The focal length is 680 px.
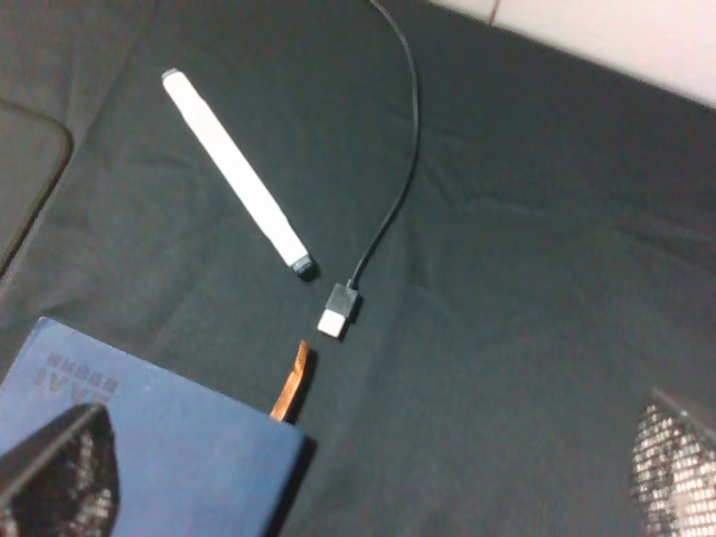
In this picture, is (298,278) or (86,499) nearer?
(86,499)

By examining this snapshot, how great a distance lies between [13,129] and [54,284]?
0.11 metres

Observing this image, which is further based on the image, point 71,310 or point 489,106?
point 489,106

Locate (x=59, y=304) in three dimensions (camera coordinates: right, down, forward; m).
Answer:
(-0.173, 0.020, 0.396)

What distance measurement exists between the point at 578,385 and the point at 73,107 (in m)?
0.35

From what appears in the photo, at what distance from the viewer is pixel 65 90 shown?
1.436 feet

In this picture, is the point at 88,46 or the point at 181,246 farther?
the point at 88,46

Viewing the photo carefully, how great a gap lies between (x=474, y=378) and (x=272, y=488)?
127 mm

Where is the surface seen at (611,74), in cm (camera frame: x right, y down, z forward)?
(16.4, -12.8, 44.9)

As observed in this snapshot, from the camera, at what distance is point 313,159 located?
42.7 cm

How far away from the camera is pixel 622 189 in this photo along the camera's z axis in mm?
425

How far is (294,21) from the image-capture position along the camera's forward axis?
0.46 meters

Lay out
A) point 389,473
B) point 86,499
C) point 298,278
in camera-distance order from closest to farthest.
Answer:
point 86,499 → point 389,473 → point 298,278

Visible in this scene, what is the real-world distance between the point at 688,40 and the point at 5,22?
1.414ft

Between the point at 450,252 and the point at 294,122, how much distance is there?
12.9 cm

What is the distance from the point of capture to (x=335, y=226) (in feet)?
1.36

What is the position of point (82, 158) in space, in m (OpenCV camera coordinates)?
(-0.171, -0.069, 0.424)

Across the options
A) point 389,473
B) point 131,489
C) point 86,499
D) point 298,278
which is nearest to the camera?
point 86,499

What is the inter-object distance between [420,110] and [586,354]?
18.2 cm

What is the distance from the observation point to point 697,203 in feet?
1.39

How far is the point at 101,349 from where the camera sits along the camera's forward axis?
0.37 meters

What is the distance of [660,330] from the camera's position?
398 mm

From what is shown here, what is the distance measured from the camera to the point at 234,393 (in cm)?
38.3
